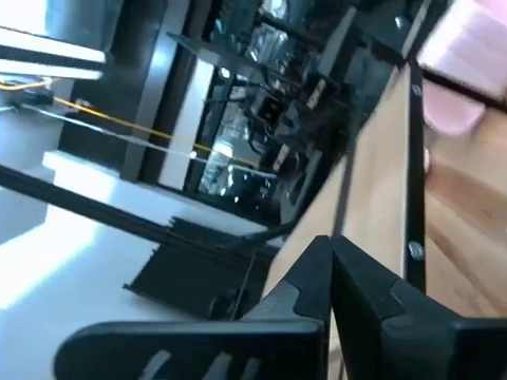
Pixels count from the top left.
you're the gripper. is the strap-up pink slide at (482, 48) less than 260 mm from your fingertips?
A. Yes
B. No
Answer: B. No
